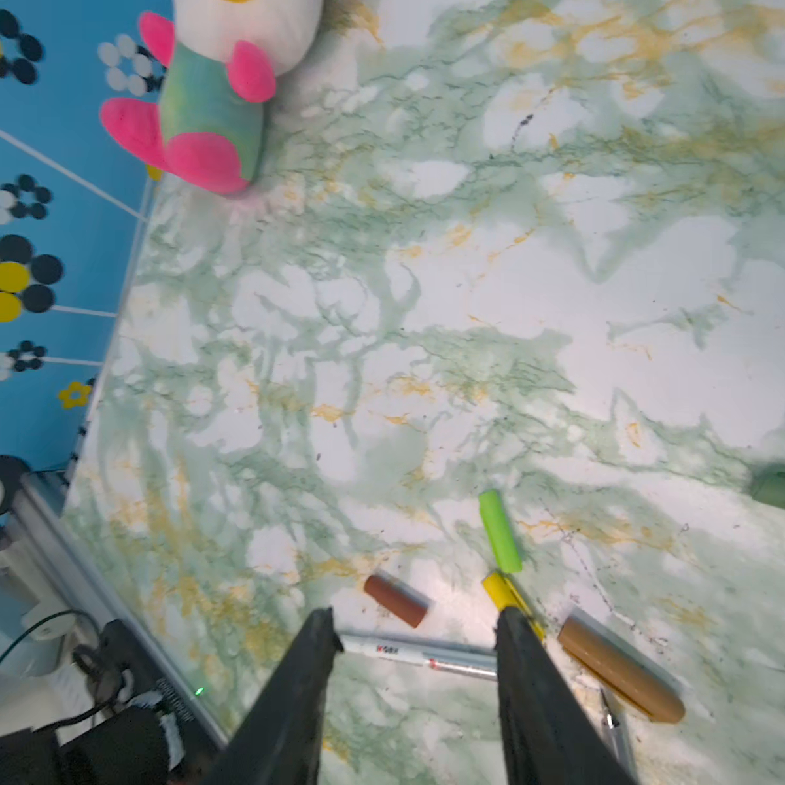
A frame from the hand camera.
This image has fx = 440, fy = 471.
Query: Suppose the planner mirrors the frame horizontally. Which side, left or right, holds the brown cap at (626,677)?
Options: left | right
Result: left
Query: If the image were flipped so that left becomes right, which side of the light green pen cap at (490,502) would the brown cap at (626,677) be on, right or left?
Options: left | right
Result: left
